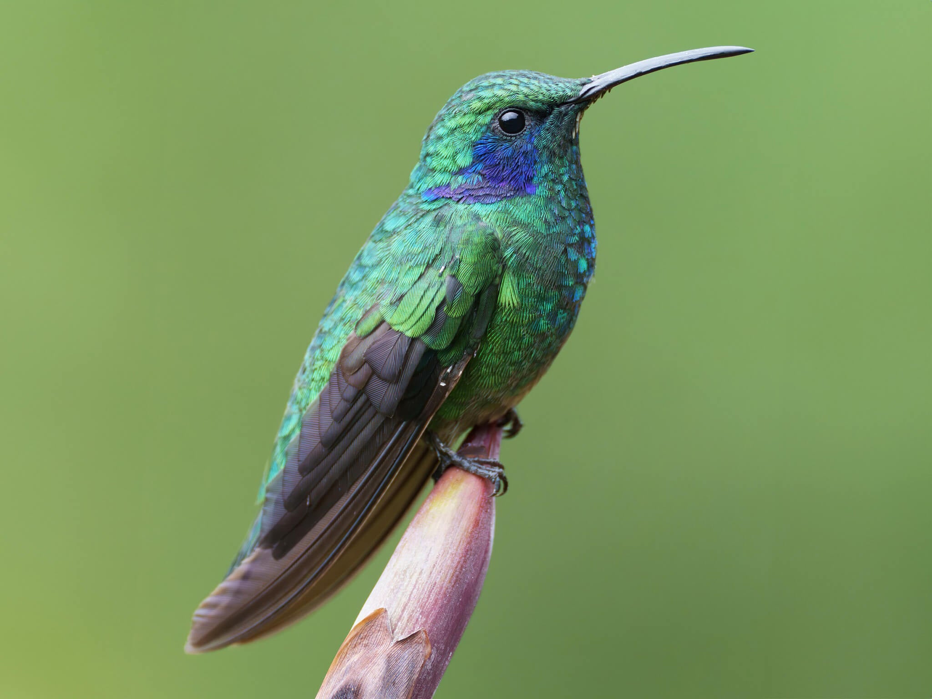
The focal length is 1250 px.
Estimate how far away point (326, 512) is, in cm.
14.9
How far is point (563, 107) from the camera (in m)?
0.155
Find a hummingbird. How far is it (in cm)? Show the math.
Position in the image: (423, 340)
Edge pixels: (218, 648), (661, 56)
Size in the image = sqrt((661 - 218)^2 + (648 - 56)^2) = 739 px
Real size: about 9.1 cm
Depth = focal length * real size / size in the image = 1250 * 9.1 / 739 = 15.4 cm
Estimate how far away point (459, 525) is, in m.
0.134
